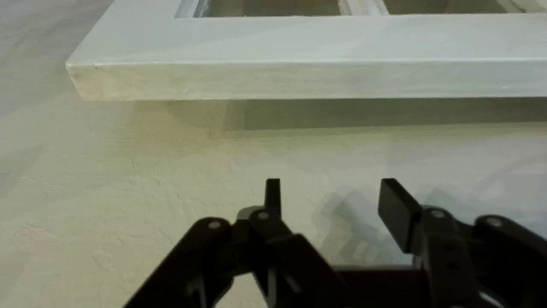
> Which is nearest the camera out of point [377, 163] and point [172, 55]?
point [172, 55]
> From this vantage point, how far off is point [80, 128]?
0.300 meters
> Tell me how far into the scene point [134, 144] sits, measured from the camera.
0.277 meters
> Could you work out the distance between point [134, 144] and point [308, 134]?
0.153 meters
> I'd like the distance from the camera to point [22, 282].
0.203 meters
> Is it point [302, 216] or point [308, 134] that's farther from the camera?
point [308, 134]
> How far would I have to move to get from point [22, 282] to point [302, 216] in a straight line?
0.187 meters
